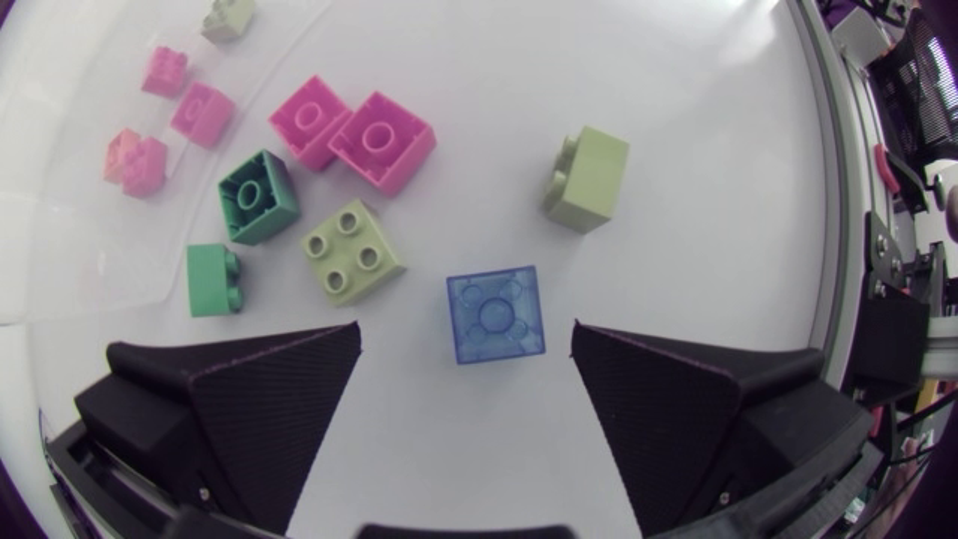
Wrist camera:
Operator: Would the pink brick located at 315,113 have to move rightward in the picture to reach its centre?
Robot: Yes
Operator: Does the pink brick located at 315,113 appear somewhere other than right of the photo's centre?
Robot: Yes
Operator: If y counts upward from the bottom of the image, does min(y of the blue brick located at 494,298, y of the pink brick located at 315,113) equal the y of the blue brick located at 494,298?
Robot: Yes
